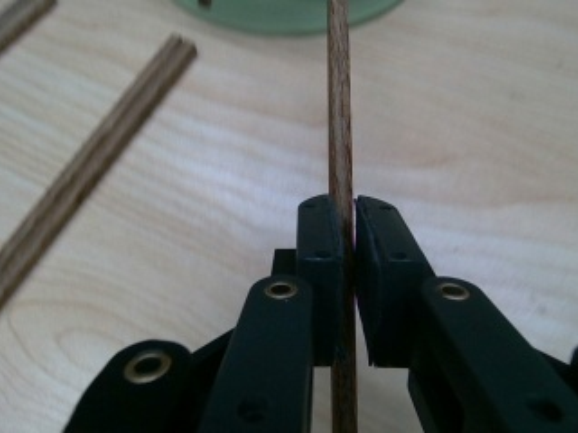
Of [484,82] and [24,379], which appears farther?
[484,82]

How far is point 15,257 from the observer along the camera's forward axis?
15.0cm

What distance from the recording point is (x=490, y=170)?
16.1cm

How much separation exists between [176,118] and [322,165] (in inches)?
2.72

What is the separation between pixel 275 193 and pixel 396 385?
0.274 feet

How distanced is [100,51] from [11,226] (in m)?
0.094

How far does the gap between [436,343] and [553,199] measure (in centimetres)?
12.8

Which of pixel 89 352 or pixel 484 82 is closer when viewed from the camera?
pixel 89 352

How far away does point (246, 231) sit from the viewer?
6.05 inches

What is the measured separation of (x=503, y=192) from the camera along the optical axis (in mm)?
156

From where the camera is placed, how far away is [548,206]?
0.501ft

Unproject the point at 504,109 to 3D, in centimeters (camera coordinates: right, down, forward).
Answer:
(9.9, -4.9, 17.4)

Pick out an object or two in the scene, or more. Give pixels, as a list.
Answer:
- pale green round mat (291, 15)

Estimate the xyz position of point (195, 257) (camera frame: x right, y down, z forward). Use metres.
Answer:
(-0.035, 0.015, 0.150)

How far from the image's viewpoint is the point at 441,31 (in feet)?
0.643

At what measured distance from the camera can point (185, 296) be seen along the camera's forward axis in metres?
0.144

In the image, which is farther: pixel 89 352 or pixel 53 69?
pixel 53 69

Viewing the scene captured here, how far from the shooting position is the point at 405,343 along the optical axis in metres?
0.075
